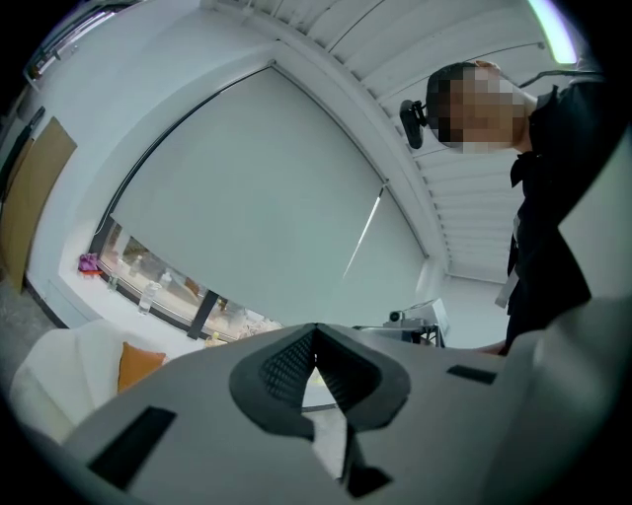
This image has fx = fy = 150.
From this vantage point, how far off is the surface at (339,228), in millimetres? The z-distance from the camera to the surface at (339,228) is 1284 millimetres.
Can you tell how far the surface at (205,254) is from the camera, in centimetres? The z-distance from the camera to the surface at (205,254) is 79.1 centimetres.
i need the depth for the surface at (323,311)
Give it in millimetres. The distance from the camera to the surface at (323,311) is 1242 millimetres.
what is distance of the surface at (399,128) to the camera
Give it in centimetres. Measured from the camera, the surface at (399,128) is 123.9 centimetres away.
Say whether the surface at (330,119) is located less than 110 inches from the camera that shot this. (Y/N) Y
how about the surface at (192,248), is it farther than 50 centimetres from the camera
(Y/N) Y
